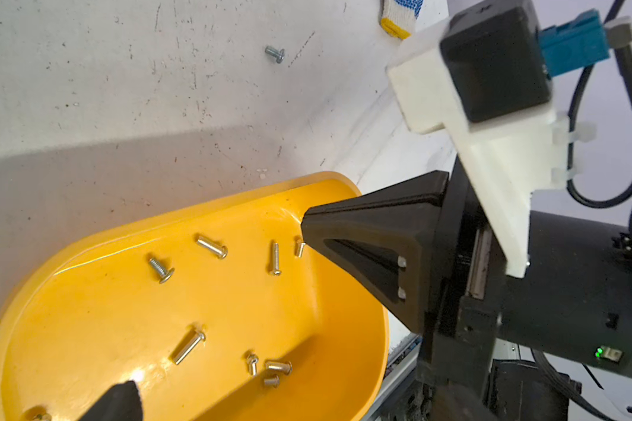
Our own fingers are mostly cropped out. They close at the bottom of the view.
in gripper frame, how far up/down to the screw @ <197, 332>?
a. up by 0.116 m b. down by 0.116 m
b
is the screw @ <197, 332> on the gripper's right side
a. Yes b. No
b
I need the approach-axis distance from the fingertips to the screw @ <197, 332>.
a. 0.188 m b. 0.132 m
b
